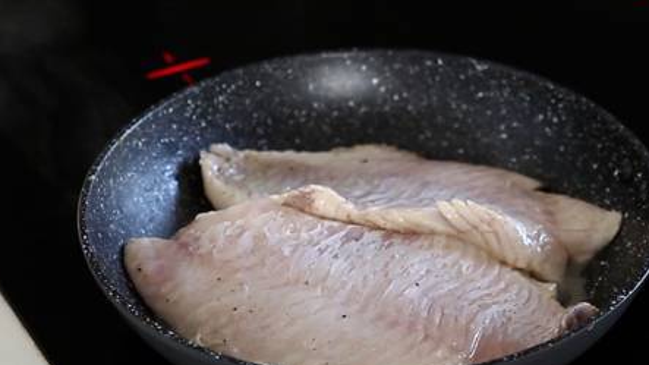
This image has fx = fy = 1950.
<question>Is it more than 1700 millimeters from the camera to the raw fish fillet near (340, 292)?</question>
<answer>No</answer>
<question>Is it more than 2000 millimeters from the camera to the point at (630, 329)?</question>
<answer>No</answer>
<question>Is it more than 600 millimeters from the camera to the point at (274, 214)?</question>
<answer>Yes</answer>
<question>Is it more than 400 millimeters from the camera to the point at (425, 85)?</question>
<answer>Yes</answer>
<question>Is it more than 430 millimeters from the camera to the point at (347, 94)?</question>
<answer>Yes</answer>
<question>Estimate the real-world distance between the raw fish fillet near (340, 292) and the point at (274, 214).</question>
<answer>My estimate is 5.8 centimeters.</answer>
